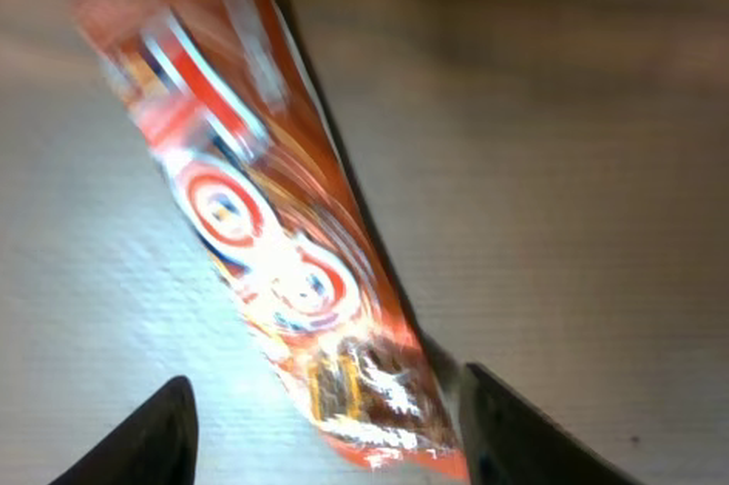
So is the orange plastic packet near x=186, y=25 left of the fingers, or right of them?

Hmm, left.

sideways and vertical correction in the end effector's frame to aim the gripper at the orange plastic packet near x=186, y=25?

Move 3.1 centimeters left and 6.6 centimeters up.

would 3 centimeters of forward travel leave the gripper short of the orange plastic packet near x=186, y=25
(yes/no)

Yes.

